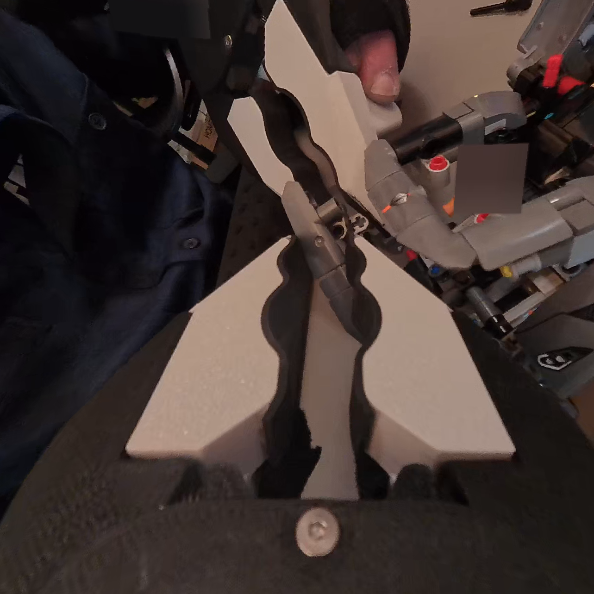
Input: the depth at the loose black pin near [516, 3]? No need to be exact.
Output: 199 mm
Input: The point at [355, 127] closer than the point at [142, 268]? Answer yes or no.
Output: Yes
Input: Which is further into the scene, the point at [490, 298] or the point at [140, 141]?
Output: The point at [140, 141]
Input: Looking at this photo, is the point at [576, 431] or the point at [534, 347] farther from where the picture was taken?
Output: The point at [534, 347]
